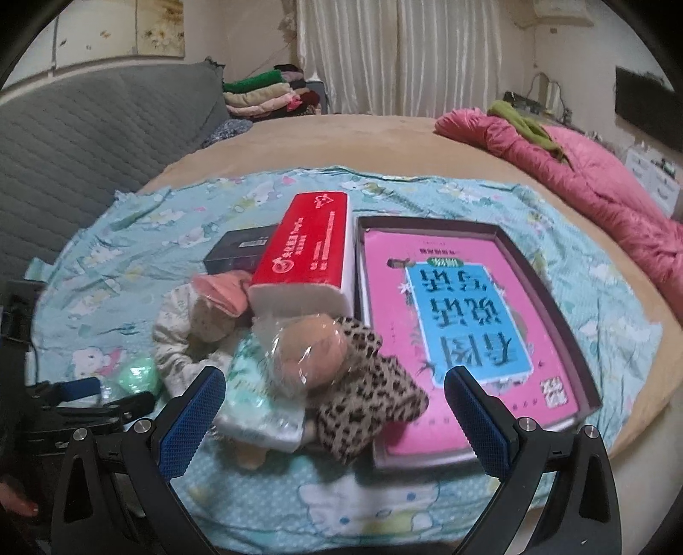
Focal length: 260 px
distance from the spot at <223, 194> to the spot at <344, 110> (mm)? 2419
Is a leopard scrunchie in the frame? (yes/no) Yes
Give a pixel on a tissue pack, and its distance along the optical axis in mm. <261, 410>, 135 millimeters
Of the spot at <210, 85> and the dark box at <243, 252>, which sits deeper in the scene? spot at <210, 85>
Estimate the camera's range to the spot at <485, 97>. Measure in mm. 2041
